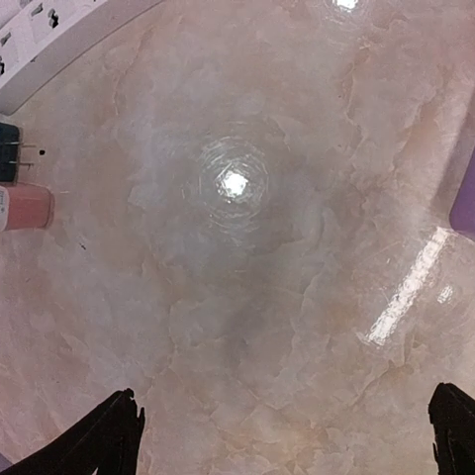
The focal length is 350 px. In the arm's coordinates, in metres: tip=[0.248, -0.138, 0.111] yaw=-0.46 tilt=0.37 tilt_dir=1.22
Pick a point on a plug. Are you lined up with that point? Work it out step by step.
Plug: at (2, 208)
Spot straight below the gripper: (289, 309)
Gap right in the image ≈ -0.163 m
Gap up in the image ≈ 0.066 m
Image right, in the arm's axes = (cos(yaw), sin(yaw)) = (cos(-0.46), sin(-0.46)) = (0.896, -0.444)
Image up, in the arm's axes = (-sin(yaw), cos(yaw)) = (0.444, 0.896)
Move = gap right × image right + gap up × image up = -0.163 × (0.896, -0.444) + 0.066 × (0.444, 0.896) = (-0.117, 0.132) m
Goal = tip + move = (0.248, -0.138) + (-0.117, 0.132) = (0.131, -0.006) m
Length of the move = √((-0.117)² + 0.132²) = 0.176 m
Lined up (within 0.02 m)? 0.176 ≥ 0.02, so no
